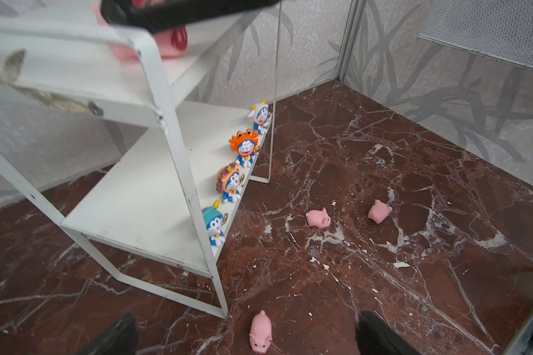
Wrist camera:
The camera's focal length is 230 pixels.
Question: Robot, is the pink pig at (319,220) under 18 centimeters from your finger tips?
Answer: no

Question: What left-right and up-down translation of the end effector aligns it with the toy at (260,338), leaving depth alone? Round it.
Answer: right by 2 centimeters, down by 22 centimeters

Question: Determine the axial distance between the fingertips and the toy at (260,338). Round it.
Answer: about 14 centimeters

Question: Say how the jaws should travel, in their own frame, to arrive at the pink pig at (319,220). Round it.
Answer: right by 14 centimeters, down by 15 centimeters, forward by 31 centimeters

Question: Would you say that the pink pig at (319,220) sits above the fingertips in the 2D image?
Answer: yes

